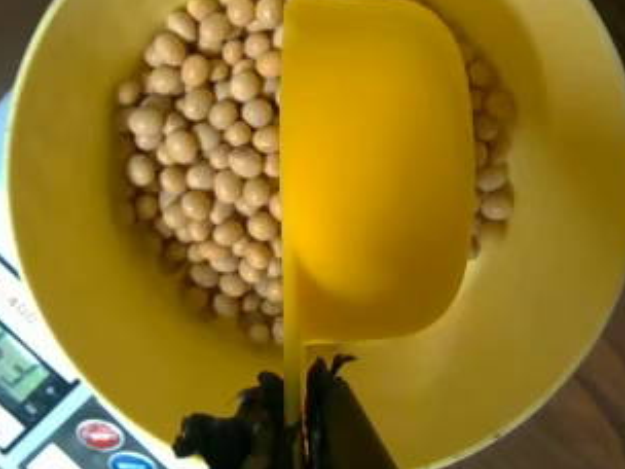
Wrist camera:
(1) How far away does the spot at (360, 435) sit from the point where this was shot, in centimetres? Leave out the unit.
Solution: 7.4
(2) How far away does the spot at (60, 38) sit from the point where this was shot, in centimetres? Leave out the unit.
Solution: 11.9
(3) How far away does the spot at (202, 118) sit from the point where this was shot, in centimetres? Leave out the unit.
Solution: 14.8
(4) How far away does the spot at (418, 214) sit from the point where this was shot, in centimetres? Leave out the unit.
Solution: 10.3
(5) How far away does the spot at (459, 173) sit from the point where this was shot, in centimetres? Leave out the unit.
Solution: 10.6
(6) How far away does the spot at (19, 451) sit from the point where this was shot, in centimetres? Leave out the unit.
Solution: 21.3
